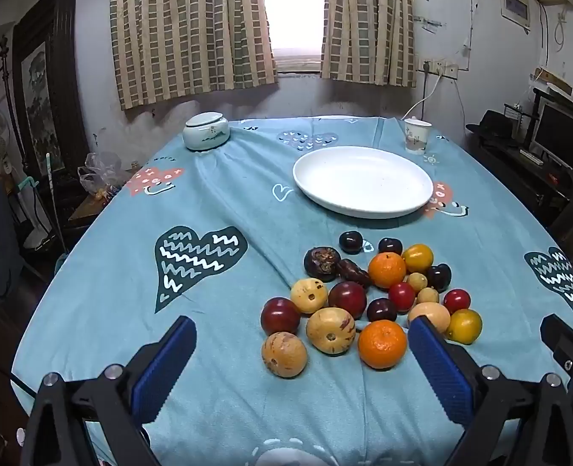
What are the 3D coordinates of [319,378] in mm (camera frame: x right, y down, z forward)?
(28, 130, 208)

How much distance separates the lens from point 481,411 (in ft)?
0.137

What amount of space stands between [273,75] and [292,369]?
1.252m

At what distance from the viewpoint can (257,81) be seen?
1.072 meters

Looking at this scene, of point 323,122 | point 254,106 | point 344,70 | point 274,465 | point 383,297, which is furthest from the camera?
point 254,106

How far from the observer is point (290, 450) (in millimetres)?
150

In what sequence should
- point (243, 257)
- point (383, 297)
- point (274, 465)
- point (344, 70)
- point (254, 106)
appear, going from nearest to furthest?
point (274, 465) → point (383, 297) → point (243, 257) → point (344, 70) → point (254, 106)

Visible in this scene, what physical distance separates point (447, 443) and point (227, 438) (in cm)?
18.5

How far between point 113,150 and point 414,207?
65.64 inches

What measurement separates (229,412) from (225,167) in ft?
1.617

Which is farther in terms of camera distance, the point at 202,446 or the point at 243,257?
the point at 243,257

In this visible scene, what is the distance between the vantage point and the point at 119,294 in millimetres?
295

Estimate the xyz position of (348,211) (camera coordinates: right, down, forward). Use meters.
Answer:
(0.089, -0.032, 0.368)

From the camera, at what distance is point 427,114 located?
117.7 centimetres

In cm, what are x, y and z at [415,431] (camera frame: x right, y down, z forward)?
(10.3, 16.2, 14.8)

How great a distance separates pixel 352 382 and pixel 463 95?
1573mm

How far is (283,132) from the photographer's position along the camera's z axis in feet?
2.362

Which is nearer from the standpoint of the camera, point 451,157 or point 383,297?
point 383,297

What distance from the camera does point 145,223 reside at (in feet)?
1.358

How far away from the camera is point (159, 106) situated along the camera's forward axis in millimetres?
1201

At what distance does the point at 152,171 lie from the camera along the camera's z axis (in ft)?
1.904

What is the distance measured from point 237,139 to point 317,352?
63.5cm
